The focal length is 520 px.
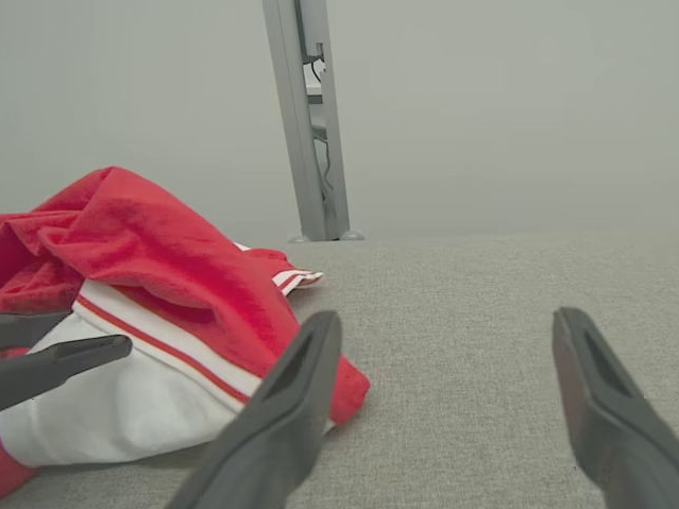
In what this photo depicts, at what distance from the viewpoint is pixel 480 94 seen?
68.0cm

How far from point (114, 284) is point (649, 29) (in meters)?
0.663

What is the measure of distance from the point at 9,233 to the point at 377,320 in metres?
0.196

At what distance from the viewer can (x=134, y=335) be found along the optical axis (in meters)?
0.253

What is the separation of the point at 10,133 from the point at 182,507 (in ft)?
2.812

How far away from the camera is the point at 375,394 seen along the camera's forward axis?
27.3 centimetres

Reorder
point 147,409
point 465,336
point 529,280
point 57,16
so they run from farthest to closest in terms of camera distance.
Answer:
point 57,16, point 529,280, point 465,336, point 147,409

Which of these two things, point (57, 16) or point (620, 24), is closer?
point (620, 24)

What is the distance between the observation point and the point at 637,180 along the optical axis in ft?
2.264

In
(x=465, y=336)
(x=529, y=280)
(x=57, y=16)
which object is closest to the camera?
(x=465, y=336)

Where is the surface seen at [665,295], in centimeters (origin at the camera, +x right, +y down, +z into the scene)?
(22.2, 2.8, 32.7)

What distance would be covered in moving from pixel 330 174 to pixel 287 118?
94mm

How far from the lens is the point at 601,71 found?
638 mm

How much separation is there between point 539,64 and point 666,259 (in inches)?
14.51

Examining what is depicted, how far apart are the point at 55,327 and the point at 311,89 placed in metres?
0.531

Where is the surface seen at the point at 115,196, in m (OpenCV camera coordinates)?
(-0.105, -0.027, 0.275)

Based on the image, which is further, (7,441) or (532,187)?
(532,187)

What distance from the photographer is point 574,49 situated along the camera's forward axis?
63.3 cm

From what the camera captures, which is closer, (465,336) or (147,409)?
(147,409)

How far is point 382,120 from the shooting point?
2.362 ft

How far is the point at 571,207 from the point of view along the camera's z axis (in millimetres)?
726

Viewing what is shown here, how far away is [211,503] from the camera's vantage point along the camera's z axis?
66 mm

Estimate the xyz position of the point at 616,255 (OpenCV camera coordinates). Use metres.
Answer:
(0.221, 0.000, 0.392)
